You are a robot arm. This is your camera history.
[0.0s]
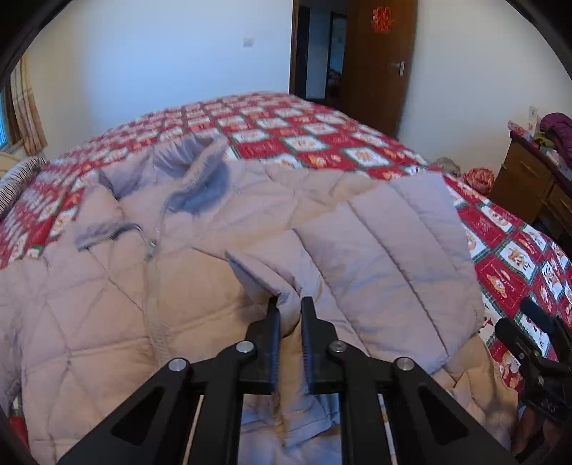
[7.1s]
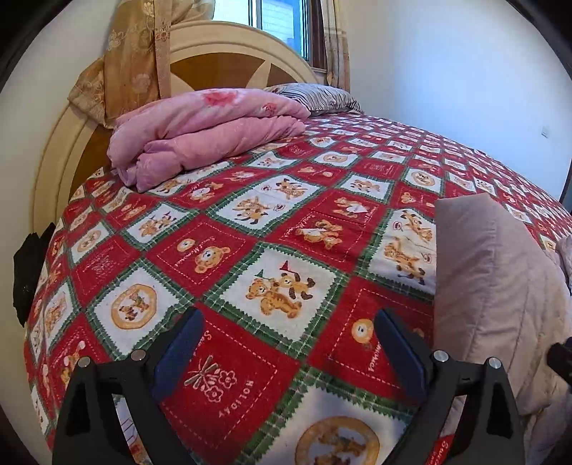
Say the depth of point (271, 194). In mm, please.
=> 304
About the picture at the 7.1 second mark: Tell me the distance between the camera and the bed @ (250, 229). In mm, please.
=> 241
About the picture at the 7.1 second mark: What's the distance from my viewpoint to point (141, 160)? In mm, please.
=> 322
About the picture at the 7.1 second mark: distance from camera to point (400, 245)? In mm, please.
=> 218
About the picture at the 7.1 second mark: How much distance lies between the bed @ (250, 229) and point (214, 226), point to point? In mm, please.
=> 44
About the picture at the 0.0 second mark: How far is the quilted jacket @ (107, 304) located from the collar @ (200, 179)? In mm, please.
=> 176
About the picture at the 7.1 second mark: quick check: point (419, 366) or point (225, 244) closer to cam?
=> point (419, 366)
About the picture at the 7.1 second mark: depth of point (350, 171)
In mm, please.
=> 386
